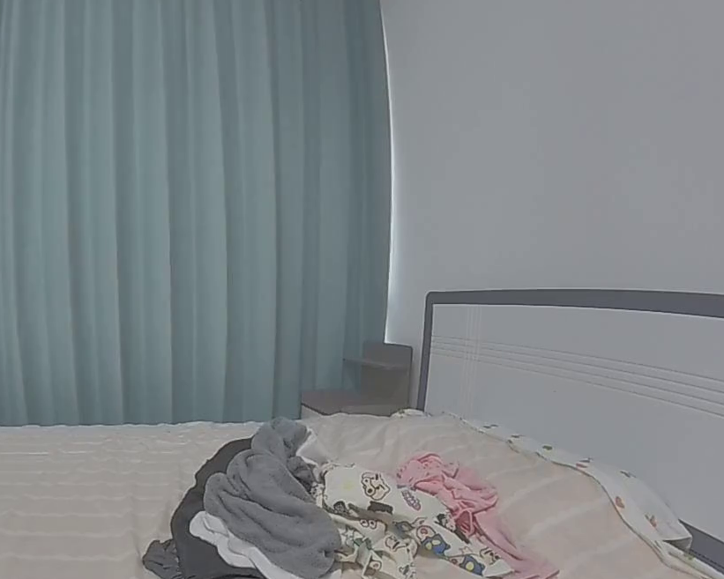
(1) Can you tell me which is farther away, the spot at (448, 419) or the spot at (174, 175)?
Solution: spot at (174, 175)
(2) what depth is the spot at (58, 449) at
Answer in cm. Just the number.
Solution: 92
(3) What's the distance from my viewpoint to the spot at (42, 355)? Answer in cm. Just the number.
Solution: 134
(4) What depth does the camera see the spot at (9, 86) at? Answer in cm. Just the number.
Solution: 135
